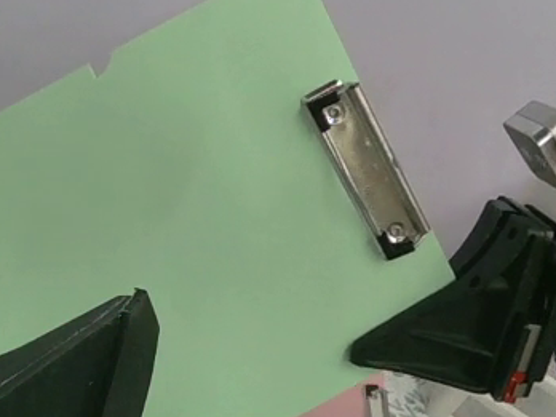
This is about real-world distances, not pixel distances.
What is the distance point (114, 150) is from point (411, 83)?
475 millimetres

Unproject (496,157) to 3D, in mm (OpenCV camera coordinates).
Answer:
(271, -64, 829)

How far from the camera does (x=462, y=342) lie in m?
0.37

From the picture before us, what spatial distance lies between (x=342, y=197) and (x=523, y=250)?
0.10 metres

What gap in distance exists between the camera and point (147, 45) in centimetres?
31.8

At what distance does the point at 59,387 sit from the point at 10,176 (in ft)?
0.81

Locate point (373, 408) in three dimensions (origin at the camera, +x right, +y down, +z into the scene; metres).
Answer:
(0.112, 0.234, 0.795)

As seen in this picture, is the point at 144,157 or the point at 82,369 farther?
the point at 144,157

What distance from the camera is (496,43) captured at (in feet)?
2.35

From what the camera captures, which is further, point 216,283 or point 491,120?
point 491,120

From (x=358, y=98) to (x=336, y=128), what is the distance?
0.71 inches

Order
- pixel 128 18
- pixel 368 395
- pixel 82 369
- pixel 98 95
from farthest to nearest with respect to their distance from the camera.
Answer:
pixel 368 395 → pixel 128 18 → pixel 98 95 → pixel 82 369

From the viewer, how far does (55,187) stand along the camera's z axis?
13.14 inches

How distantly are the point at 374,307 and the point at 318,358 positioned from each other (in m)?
0.04

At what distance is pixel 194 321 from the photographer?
14.19 inches

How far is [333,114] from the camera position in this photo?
328 millimetres

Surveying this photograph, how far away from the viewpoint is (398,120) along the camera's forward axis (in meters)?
0.77

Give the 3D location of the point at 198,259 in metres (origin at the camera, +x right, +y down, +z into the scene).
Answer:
(-0.038, 0.026, 0.351)

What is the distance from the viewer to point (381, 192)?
13.56 inches

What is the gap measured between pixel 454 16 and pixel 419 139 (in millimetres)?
158

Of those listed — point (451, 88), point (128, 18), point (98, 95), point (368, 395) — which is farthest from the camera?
point (368, 395)

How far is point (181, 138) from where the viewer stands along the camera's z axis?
0.33 m
